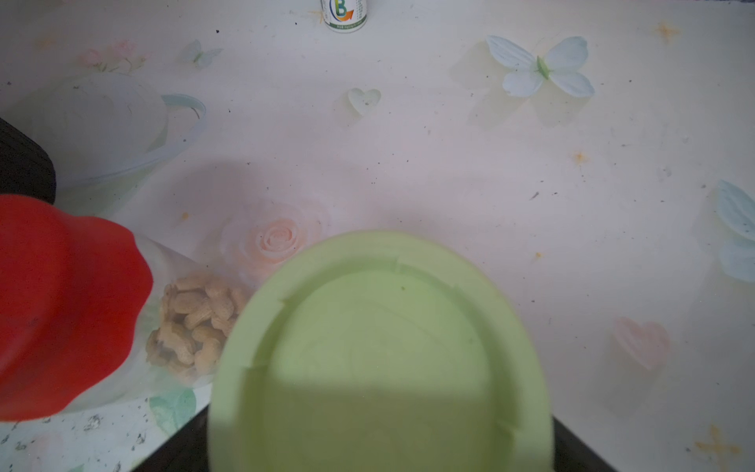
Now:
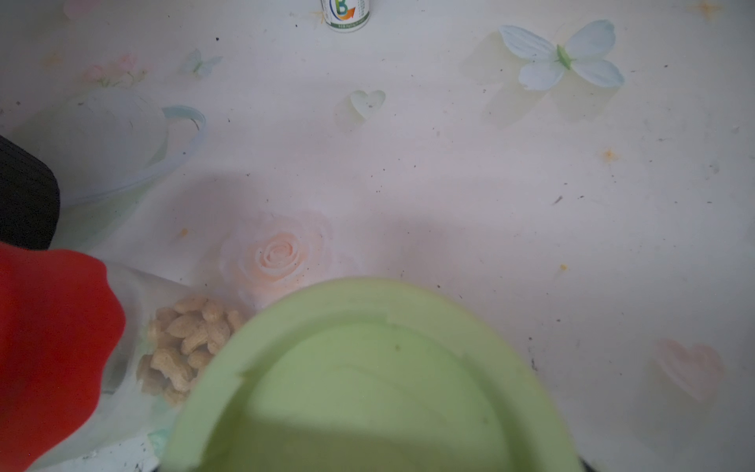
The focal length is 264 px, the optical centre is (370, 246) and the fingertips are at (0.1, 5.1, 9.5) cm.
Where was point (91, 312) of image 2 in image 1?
[124, 270]
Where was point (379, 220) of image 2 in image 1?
[374, 210]
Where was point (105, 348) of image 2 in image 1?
[136, 303]
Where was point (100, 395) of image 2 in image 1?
[132, 344]
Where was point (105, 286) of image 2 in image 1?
[136, 250]
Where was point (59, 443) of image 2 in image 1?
[96, 383]
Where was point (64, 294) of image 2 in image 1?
[100, 252]
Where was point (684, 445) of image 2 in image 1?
[634, 408]
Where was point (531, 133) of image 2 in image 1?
[513, 135]
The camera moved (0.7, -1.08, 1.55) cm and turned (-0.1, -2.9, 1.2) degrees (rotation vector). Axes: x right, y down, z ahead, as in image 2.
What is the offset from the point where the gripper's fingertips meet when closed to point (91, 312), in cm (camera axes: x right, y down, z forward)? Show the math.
Same point in image 1: (124, 270)
Lens distortion: small
Without the rotation = (124, 270) rotated by (0.1, 2.9, -1.2) degrees = (148, 273)
Parallax in x = 148 - 91 = 57 px
Pixels from centre = 148 - 370 = -222 px
Depth = (focal length · move right - pixels from centre · move ahead) / parallax = (264 · 0.7 - (-222) · 1.55) / 57 = (184.8 - (-344.1)) / 57 = 528.9 / 57 = 9.3 cm
Right of the camera ≈ -9.8 cm
Down from the camera ≈ 2.1 cm
Offset = (right, down, depth) - fingertips = (-9.8, 2.1, 9.3) - (0.1, 5.1, 9.5) = (-9.9, -3.0, -0.2) cm
Between the fingers? no
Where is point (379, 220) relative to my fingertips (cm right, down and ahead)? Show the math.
Same point in image 1: (374, 210)
Lens distortion: small
Without the rotation = (374, 210) rotated by (0.1, 2.9, -1.2) degrees = (387, 209)
Parallax in y = 209 - 220 = -11 px
Pixels from centre = 209 - 246 = -37 px
Depth = (focal length · move down - pixels from centre · move ahead) / parallax = (264 · (-1.08) - (-37) · 1.55) / (-11) = (-285.12 - (-57.35)) / (-11) = -227.77 / (-11) = 20.7 cm
Right of the camera = (x - centre x) · depth / focal length = (379 - 370) · 20.7 / 264 = 0.7 cm
Down from the camera = (y - centre y) · depth / focal length = (220 - 246) · 20.7 / 264 = -2.0 cm
Offset = (right, down, depth) - fingertips = (0.7, -2.0, 20.7) - (0.1, 5.1, 9.5) = (0.6, -7.1, 11.2) cm
Between the fingers? no
